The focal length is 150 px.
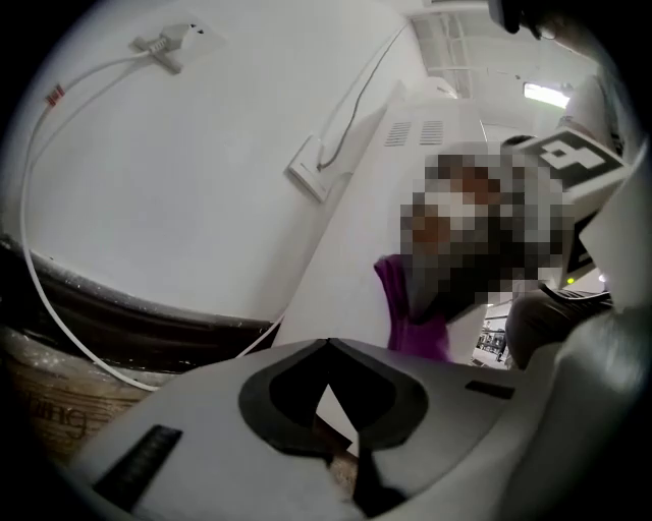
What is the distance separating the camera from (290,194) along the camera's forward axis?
225mm

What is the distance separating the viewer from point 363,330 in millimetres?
191

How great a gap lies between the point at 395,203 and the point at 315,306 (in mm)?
217

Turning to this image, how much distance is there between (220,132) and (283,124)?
96 millimetres

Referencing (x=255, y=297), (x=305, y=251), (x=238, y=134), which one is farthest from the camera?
(x=305, y=251)

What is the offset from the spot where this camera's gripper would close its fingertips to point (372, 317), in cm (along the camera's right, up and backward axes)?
(5.2, -2.3, -8.2)

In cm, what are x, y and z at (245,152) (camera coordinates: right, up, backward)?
(-10.4, 13.8, -15.7)

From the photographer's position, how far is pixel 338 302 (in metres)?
0.223

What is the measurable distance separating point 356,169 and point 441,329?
0.336 meters

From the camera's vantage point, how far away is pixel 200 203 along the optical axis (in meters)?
0.138

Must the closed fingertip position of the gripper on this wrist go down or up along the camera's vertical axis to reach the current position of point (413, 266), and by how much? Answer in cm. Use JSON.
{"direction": "up", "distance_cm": 4.9}

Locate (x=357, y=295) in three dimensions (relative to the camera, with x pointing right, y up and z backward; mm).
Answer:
(43, -50, -213)

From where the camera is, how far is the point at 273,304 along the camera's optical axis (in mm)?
253

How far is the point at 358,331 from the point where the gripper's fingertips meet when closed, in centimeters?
10.0

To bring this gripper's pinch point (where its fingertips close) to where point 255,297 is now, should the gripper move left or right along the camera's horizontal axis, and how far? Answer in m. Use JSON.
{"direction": "left", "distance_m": 0.120}

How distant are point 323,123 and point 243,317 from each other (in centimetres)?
36.6

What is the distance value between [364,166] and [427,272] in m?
0.290

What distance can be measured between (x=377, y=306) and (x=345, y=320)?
1.90 inches

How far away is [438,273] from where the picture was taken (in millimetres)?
110

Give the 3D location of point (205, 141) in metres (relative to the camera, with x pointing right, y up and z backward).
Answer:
(-0.137, 0.134, -0.119)

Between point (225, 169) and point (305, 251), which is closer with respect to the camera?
point (225, 169)

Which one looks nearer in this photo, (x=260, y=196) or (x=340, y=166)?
(x=260, y=196)

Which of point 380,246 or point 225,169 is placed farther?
point 380,246

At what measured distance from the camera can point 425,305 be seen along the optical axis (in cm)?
11.6

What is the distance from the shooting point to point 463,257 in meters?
0.098

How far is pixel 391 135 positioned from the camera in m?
0.301

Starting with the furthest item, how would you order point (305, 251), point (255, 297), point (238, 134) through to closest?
point (305, 251), point (255, 297), point (238, 134)
